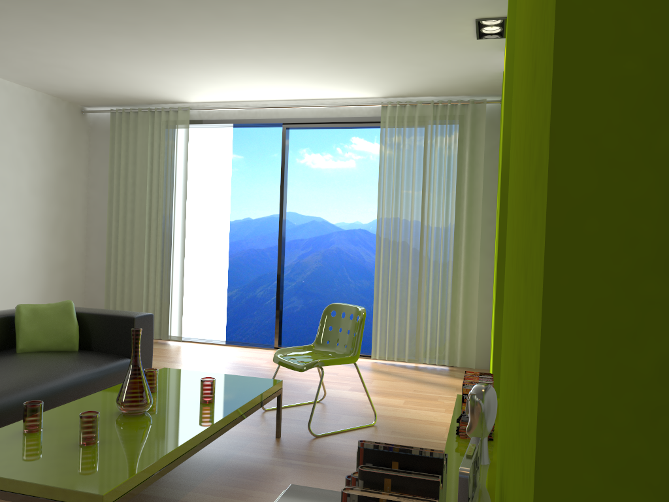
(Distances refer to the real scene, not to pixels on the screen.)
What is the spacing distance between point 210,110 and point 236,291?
6352 millimetres

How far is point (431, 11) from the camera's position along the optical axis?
3575 mm

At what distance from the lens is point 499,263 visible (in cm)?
322

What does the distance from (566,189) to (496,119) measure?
5527 millimetres

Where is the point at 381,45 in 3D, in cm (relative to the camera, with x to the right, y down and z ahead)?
(34, -150, 423)

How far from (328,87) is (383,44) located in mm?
1301

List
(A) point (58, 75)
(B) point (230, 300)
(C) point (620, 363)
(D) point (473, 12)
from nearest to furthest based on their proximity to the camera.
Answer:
(C) point (620, 363) < (D) point (473, 12) < (A) point (58, 75) < (B) point (230, 300)

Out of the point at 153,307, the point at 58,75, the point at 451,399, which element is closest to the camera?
the point at 451,399

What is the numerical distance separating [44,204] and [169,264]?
1440 millimetres

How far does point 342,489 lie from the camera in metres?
0.99

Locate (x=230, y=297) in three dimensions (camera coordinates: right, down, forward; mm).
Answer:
(-2179, 969, 12191)

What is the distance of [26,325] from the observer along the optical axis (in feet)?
12.7

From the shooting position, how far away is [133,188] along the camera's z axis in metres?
6.54

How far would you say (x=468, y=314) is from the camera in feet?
18.3

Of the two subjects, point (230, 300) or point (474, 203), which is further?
point (230, 300)

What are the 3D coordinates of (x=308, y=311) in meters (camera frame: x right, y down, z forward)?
(-0.55, 1.30, 12.45)

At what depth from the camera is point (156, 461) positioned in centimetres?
218

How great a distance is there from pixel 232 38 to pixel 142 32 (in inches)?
25.1

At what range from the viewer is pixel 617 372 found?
406 millimetres

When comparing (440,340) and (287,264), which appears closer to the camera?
(440,340)

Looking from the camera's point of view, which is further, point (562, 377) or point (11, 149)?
point (11, 149)

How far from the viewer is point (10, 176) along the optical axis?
574 cm

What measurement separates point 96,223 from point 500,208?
16.9 feet
